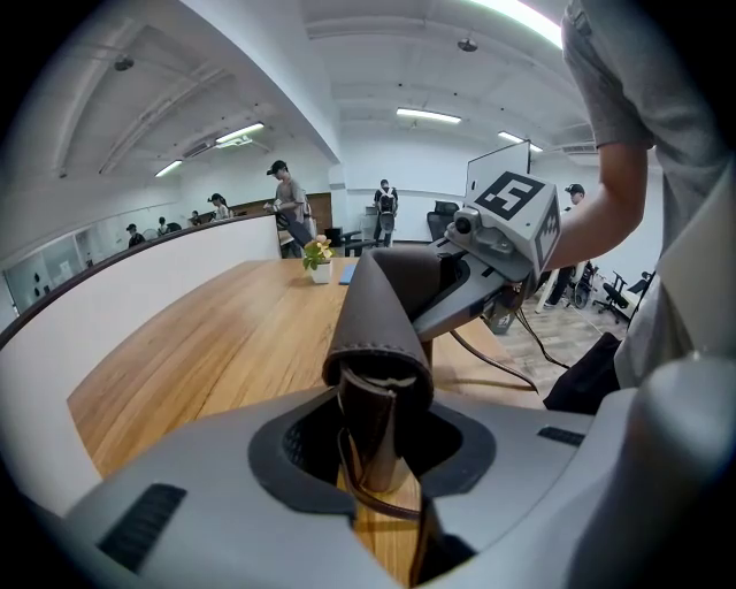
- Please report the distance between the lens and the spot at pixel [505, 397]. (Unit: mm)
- Roughly 204 mm.
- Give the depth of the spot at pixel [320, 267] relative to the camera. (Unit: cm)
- Somewhere near 54.0 cm.
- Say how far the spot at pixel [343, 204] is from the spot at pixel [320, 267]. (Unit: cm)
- That's roughly 445.1 cm.
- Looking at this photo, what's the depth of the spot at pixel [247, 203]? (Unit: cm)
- I'd estimate 414.5 cm.
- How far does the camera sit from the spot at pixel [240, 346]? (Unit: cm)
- About 30.4 cm.
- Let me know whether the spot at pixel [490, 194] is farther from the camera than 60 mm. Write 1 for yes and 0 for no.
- 1
